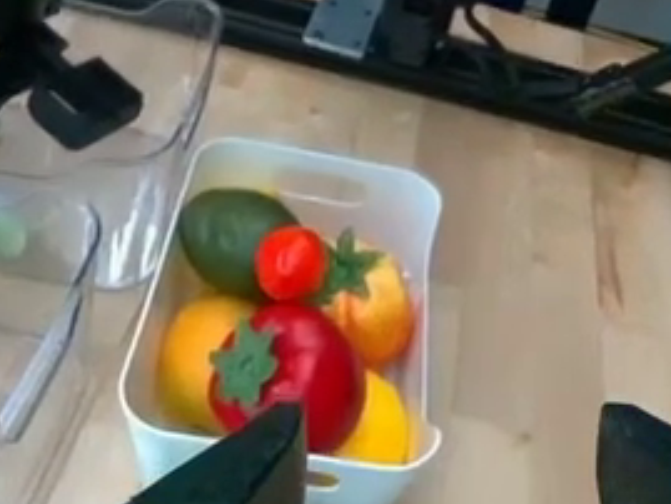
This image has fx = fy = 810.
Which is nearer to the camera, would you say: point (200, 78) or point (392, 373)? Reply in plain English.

Point (392, 373), by the look of it.

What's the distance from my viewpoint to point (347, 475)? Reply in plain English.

Roughly 0.335 m from the viewpoint.

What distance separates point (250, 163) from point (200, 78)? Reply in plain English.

That's roughly 0.177 m.

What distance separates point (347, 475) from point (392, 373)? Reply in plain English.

Looks like 0.108 m.

